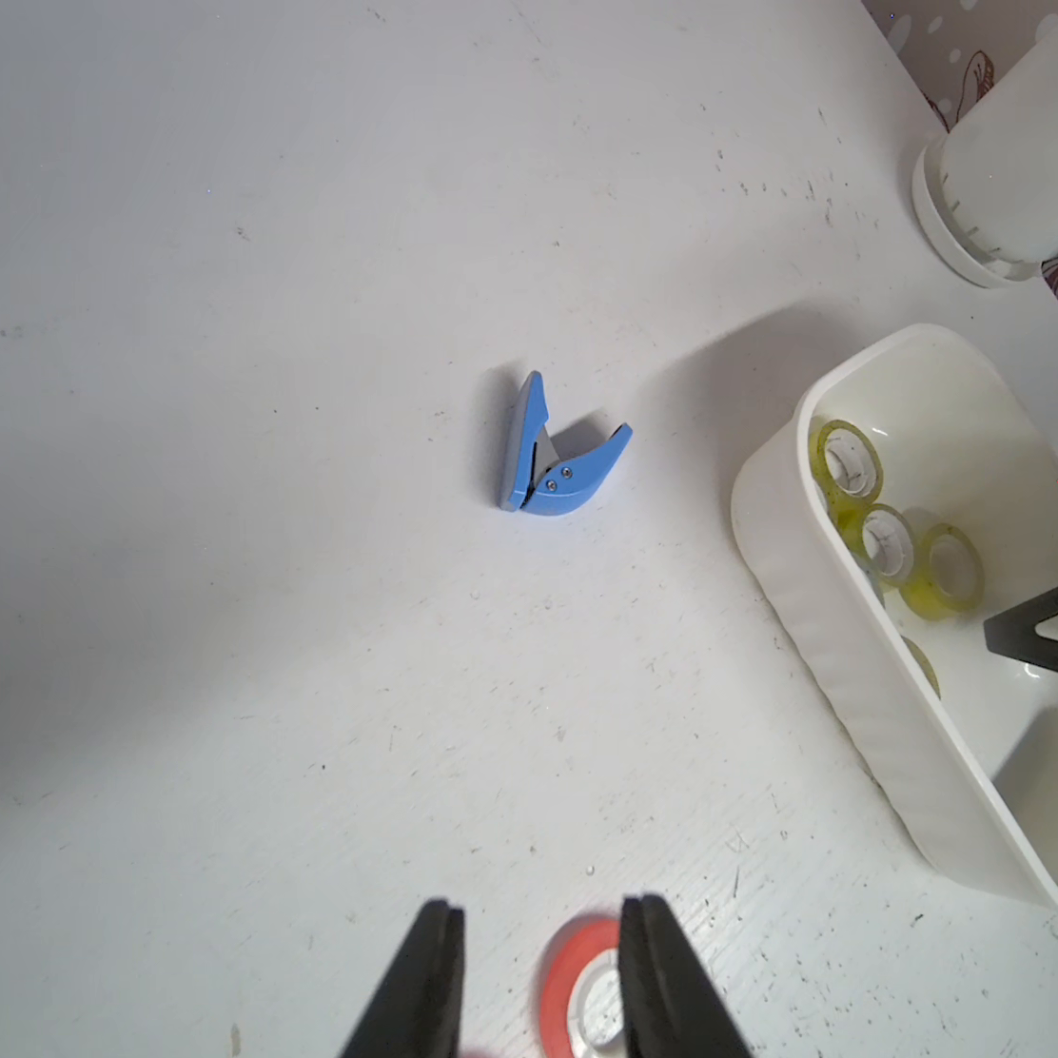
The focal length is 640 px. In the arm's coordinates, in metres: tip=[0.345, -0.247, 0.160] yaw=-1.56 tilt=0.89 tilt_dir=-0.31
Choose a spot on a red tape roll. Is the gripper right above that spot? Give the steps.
Red tape roll: at (555, 1044)
Where the gripper would land: (394, 859)
Gap right in the picture ≈ 0.059 m
Gap up in the picture ≈ -0.057 m
Picture right, in the arm's axes = (cos(yaw), sin(yaw)) = (cos(-1.56), sin(-1.56)) = (0.011, -1.000)
Picture up, in the arm's axes = (-sin(yaw), cos(yaw)) = (1.000, 0.011)
Move = gap right × picture right + gap up × picture up = 0.059 × (0.011, -1.000) + (-0.057) × (1.000, 0.011) = (-0.056, -0.060) m
New position = tip + move = (0.345, -0.247) + (-0.056, -0.060) = (0.289, -0.307) m
Length of the move = √((-0.056)² + (-0.060)²) = 0.082 m
Lined up (within 0.02 m)? 0.082 ≥ 0.02, so no
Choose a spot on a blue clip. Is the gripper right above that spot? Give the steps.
Blue clip: at (549, 481)
Where the gripper would land: (394, 859)
Gap right in the picture ≈ 0.047 m
Gap up in the picture ≈ 0.133 m
Picture right, in the arm's axes = (cos(yaw), sin(yaw)) = (cos(-1.56), sin(-1.56)) = (0.011, -1.000)
Picture up, in the arm's axes = (-sin(yaw), cos(yaw)) = (1.000, 0.011)
Move = gap right × picture right + gap up × picture up = 0.047 × (0.011, -1.000) + 0.133 × (1.000, 0.011) = (0.134, -0.046) m
New position = tip + move = (0.345, -0.247) + (0.134, -0.046) = (0.479, -0.293) m
Length of the move = √(0.134² + (-0.046)²) = 0.142 m
Lined up (within 0.02 m)? 0.142 ≥ 0.02, so no
